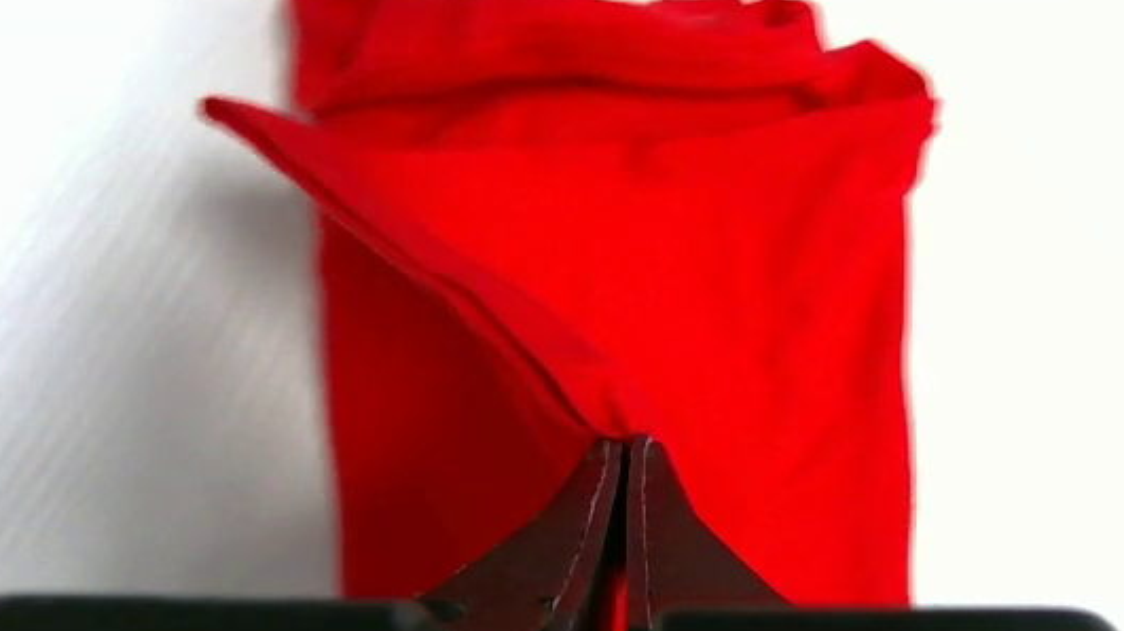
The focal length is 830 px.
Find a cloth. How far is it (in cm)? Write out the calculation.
Position in the image: (612, 219)
Edges: (320, 273), (903, 304)
Size in the image = sqrt((903 - 320)**2 + (304 - 273)**2) = 584 px
Real size ~ 16.0 cm
Distance from the camera = focal length * real size / size in the image = 830 * 16.0 / 584 = 22.7 cm
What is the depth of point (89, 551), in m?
0.192
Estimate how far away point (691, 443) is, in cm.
21.5
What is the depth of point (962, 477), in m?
0.276
